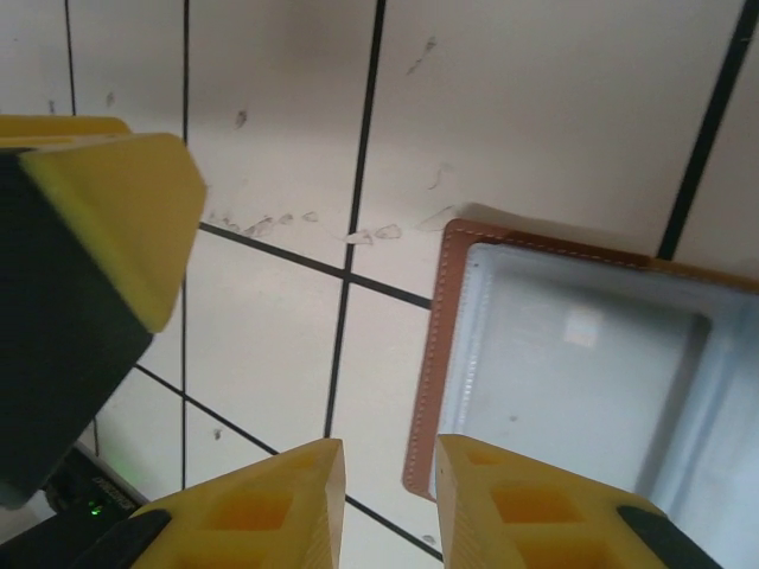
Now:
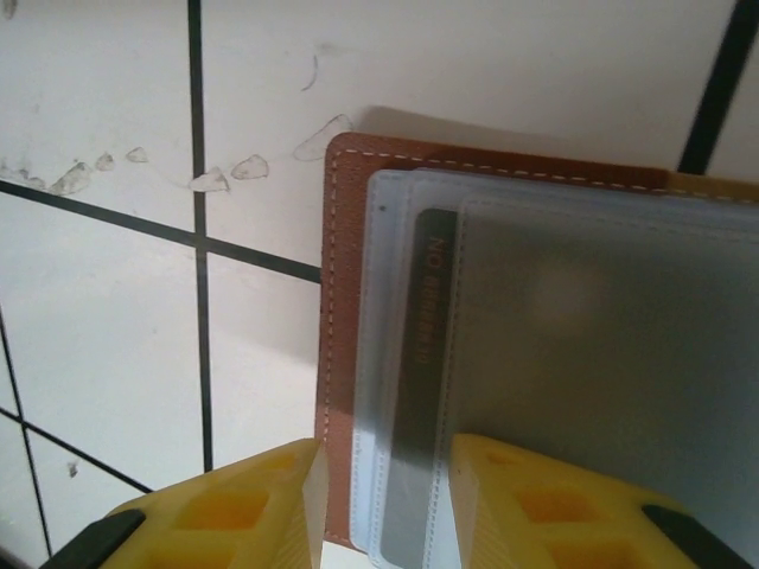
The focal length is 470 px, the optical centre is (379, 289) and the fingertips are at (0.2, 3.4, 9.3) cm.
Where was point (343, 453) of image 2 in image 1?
[431, 425]
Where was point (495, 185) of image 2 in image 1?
[544, 258]
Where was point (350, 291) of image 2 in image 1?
[450, 314]
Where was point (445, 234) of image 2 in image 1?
[513, 284]
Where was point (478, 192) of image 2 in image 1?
[534, 261]
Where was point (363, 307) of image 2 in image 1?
[457, 326]
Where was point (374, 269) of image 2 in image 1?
[467, 302]
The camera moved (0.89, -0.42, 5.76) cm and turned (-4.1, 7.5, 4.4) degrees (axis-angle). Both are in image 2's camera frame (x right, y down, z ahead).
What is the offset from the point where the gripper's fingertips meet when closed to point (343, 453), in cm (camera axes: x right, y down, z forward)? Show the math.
Same point in image 1: (431, 425)
Lens distortion: small
Corrected for the turn = (431, 425) rotated by (4.1, -7.5, -4.4) degrees = (378, 386)
Shift in y = 386 - 453 = -67 px
Pixels from centre = 386 - 289 = 97 px
Depth = (focal length × move down - pixels from centre × move ahead) / shift = (470 × (-0.42) - 97 × 5.76) / (-67) = (-197.4 - 558.72) / (-67) = -756.12 / (-67) = 11.3 cm
Right of the camera = (x - centre x) × depth / focal length = (343 - 379) × 11.3 / 470 = -0.9 cm
Down from the camera = (y - centre y) × depth / focal length = (453 - 289) × 11.3 / 470 = 3.9 cm
Offset = (right, down, depth) - fingertips = (-0.9, 3.9, 11.3) - (0.2, 3.4, 9.3) = (-1.1, 0.5, 2.0) cm
Is that point where the fingertips would close? no
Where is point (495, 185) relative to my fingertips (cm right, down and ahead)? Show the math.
Same point in image 1: (544, 258)
Lens distortion: small
Corrected for the turn = (544, 258) rotated by (4.1, -7.5, -4.4) degrees = (475, 216)
Shift in y = 216 - 185 = 31 px
Pixels from centre = 216 - 289 = -73 px
Depth = (focal length × move down - pixels from centre × move ahead) / shift = (470 × (-0.42) - (-73) × 5.76) / 31 = (-197.4 - (-420.48)) / 31 = 223.08 / 31 = 7.2 cm
Right of the camera = (x - centre x) × depth / focal length = (495 - 379) × 7.2 / 470 = 1.8 cm
Down from the camera = (y - centre y) × depth / focal length = (185 - 289) × 7.2 / 470 = -1.6 cm
Offset = (right, down, depth) - fingertips = (1.8, -1.6, 7.2) - (0.2, 3.4, 9.3) = (1.6, -5.0, -2.1) cm
Is that point where the fingertips would close? no
